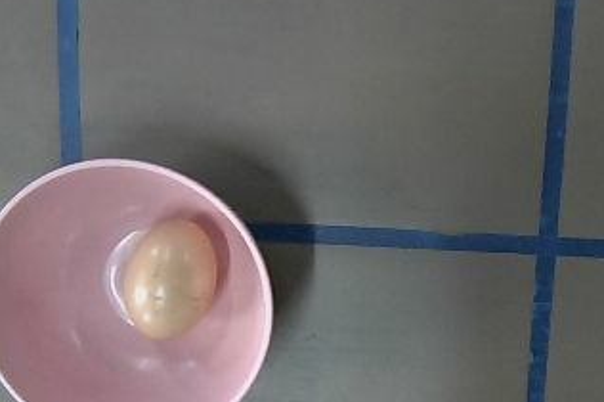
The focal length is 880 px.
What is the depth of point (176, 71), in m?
0.436
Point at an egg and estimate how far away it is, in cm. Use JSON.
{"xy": [172, 263], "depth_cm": 42.1}
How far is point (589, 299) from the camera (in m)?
0.459
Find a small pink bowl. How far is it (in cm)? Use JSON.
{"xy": [106, 383], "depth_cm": 43.5}
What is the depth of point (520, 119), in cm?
44.2
